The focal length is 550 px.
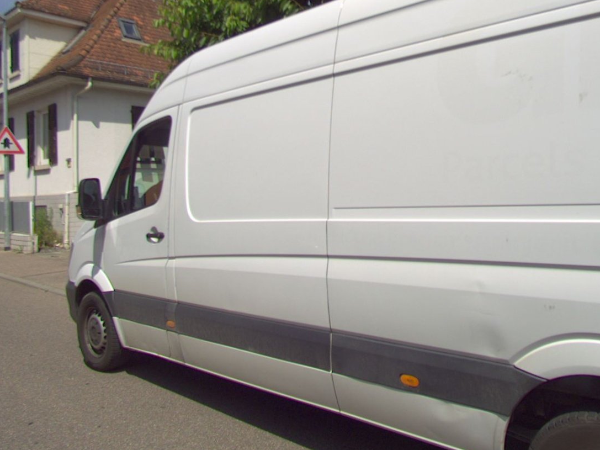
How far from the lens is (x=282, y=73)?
323 cm

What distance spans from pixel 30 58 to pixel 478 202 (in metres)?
19.5

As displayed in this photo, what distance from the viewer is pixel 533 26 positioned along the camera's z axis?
83.3 inches

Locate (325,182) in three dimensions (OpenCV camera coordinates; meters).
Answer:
(0.15, -0.23, 2.95)

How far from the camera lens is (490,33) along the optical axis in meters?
2.25

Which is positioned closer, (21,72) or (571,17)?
(571,17)

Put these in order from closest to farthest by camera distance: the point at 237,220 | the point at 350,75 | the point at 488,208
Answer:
the point at 488,208 < the point at 350,75 < the point at 237,220

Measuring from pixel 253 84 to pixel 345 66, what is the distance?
2.47ft

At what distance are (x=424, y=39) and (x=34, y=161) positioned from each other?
17.6 m

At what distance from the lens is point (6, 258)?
1443 centimetres

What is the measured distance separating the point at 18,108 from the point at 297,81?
18.2 metres

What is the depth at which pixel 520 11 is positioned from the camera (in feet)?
7.04

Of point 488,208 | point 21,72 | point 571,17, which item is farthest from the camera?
point 21,72

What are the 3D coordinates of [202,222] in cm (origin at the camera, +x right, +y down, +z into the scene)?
(-63, -2, 372)

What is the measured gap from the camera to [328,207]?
9.57 ft

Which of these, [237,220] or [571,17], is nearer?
[571,17]

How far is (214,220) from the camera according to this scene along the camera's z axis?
11.9 ft

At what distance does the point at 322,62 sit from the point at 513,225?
4.66 feet

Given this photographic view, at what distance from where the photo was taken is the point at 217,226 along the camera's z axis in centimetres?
357

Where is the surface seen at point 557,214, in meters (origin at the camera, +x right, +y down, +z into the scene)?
(0.99, -0.04, 2.02)

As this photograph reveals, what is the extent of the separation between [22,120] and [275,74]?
17.6m

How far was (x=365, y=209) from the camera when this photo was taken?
108 inches
